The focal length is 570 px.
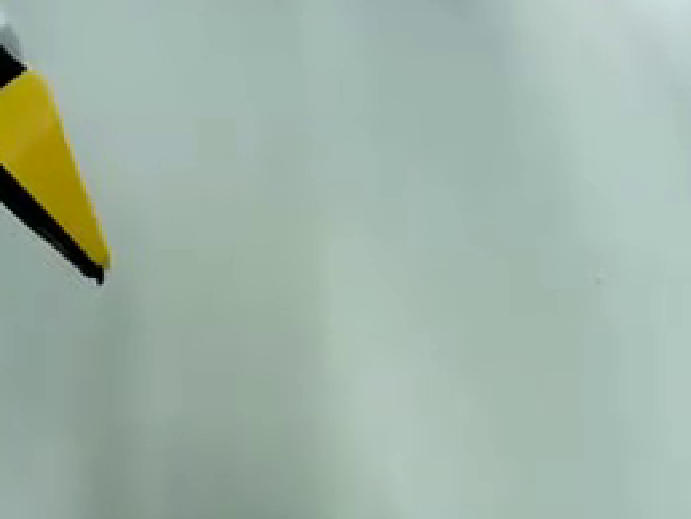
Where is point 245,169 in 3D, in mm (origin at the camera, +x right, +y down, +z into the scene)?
(-46, -44, 266)

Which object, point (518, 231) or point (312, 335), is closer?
point (312, 335)

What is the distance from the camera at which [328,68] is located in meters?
0.312

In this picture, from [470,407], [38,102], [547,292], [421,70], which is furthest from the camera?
[421,70]

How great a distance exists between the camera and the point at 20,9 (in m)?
0.357

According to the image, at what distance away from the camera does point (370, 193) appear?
263mm

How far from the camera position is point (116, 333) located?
21.6cm

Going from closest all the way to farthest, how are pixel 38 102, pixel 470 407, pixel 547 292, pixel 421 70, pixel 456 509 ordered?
pixel 38 102 → pixel 456 509 → pixel 470 407 → pixel 547 292 → pixel 421 70

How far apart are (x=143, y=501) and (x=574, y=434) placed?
17.0 cm

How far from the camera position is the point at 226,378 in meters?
0.209

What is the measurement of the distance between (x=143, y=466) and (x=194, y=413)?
1.10 inches

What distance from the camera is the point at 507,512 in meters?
0.190

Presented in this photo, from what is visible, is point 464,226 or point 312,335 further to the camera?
point 464,226

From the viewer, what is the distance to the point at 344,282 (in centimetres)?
23.6

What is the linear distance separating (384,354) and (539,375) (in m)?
0.066

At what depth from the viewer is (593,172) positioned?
29.0cm

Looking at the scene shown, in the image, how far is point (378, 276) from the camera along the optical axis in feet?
0.784

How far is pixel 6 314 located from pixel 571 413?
0.244 m

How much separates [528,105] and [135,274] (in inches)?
9.14

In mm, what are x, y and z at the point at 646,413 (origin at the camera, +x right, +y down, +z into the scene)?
(133, 57, 217)

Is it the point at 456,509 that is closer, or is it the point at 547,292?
the point at 456,509

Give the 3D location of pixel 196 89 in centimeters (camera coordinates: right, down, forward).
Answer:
(-7.7, -9.7, 29.7)

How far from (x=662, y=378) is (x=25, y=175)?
252mm
